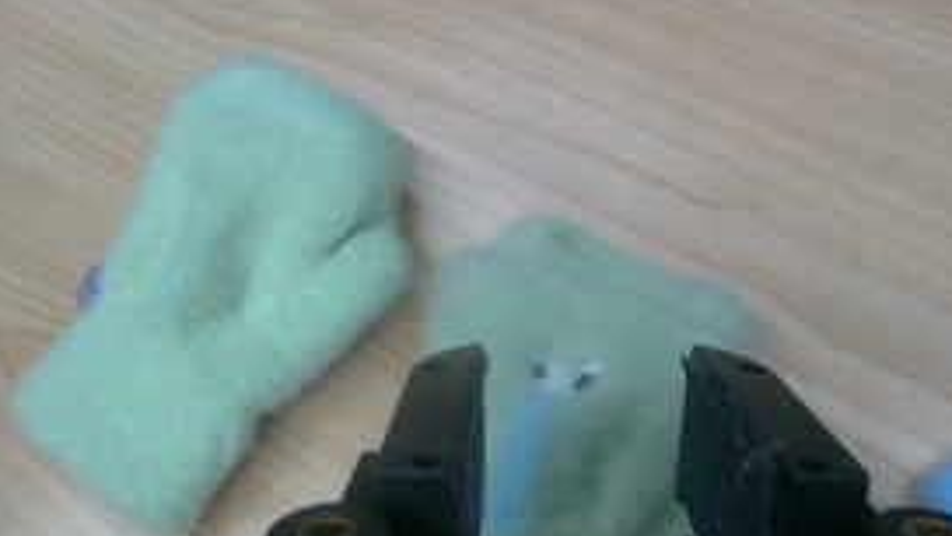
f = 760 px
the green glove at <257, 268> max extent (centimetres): 10.7
